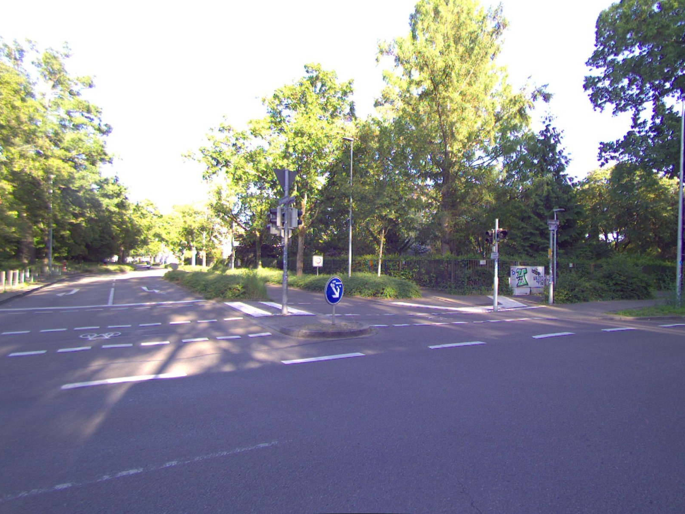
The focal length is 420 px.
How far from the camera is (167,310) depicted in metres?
12.9

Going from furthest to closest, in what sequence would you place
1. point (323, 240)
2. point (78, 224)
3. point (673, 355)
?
point (78, 224), point (323, 240), point (673, 355)

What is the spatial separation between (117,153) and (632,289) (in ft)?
164

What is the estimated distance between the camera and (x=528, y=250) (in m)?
27.5

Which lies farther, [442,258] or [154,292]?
[442,258]

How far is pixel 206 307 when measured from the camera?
13629mm

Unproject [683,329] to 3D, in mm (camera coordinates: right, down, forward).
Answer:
(8866, 1809, 10512)

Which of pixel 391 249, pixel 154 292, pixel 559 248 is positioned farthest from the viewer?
pixel 391 249

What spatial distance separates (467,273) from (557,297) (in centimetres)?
512

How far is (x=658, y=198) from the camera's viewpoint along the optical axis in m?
38.3

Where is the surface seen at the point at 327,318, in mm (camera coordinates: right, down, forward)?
(-386, 1558, 11173)

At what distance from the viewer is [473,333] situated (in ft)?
30.7

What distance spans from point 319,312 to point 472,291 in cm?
1166

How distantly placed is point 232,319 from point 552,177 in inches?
999

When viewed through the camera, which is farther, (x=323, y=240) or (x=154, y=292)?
(x=323, y=240)

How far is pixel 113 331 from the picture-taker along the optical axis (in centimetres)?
952

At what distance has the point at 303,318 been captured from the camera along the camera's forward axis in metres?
11.3

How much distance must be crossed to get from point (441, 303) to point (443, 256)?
265 inches

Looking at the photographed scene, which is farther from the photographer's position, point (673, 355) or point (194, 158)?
point (194, 158)

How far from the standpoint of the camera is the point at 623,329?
10530 mm

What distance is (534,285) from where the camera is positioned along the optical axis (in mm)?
22472

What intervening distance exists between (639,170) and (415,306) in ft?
54.4

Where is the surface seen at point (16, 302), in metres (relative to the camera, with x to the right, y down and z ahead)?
(-11.17, 1.51, 15.07)
